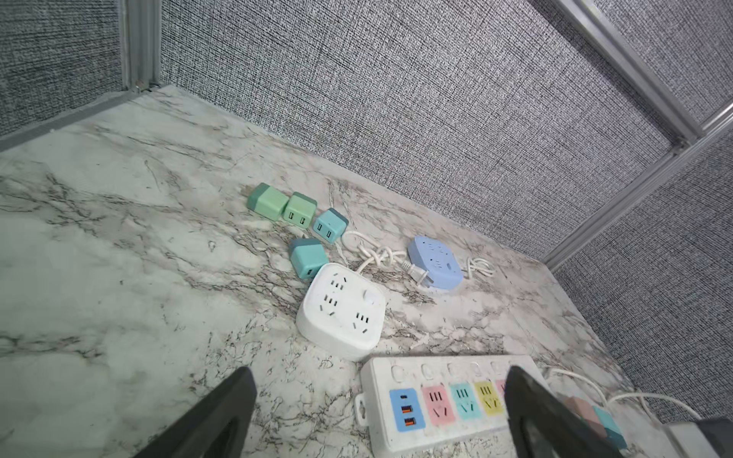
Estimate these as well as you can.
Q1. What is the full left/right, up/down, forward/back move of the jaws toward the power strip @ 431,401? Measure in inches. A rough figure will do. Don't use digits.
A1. two inches to the right, seven inches down, four inches forward

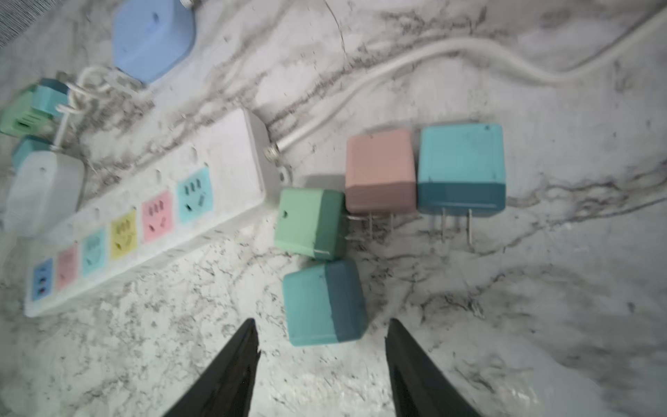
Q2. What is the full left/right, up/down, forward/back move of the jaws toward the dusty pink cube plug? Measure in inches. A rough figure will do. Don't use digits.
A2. one inch to the right, one inch up, three inches forward

